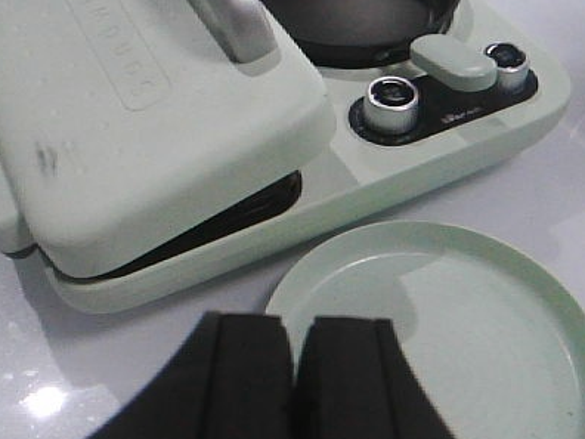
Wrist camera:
From the surface at [195, 204] to the surface at [48, 410] it is 139 mm.
From the surface at [578, 154] to the surface at [306, 225] it is 223 mm.
From the surface at [412, 42] to the surface at [395, 237] it is 132 mm.
